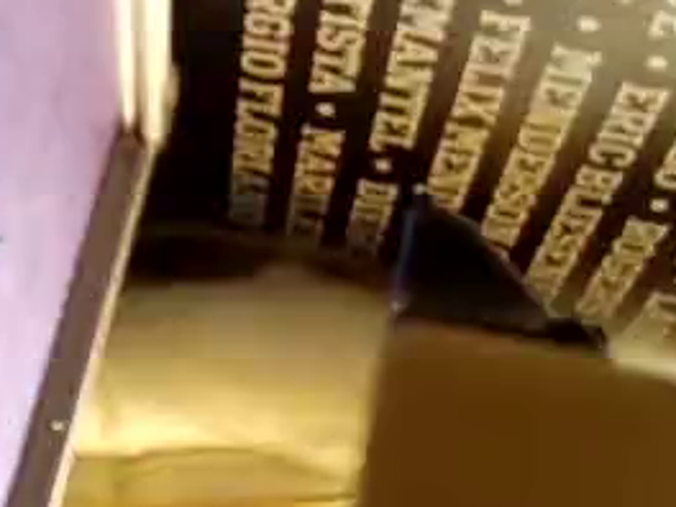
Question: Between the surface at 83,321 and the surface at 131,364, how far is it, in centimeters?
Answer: 15.2cm.

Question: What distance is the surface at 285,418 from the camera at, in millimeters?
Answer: 907mm.

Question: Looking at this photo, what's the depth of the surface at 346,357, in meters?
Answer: 0.927m.

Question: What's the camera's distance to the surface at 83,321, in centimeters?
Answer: 74.0cm.

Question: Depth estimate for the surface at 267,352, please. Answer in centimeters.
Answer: 91.4cm.

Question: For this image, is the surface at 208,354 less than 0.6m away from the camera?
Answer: No.

